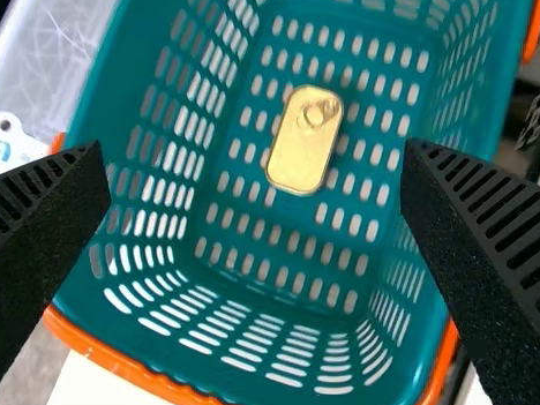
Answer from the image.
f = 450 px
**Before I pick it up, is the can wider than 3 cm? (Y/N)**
Y

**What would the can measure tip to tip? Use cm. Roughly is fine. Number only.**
11

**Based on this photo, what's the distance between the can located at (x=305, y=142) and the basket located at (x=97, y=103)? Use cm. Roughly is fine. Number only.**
20

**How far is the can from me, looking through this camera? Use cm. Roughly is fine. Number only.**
43

